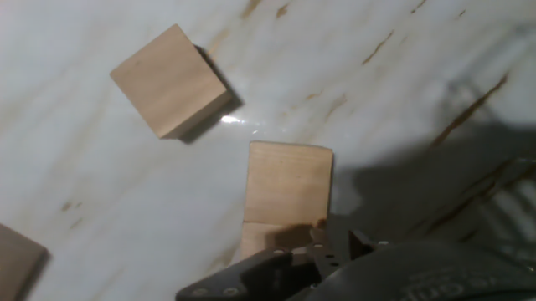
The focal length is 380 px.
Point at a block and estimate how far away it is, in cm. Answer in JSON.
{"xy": [166, 79], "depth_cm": 26.9}
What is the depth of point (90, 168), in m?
0.329
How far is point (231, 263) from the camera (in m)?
0.325
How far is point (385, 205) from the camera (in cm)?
33.2
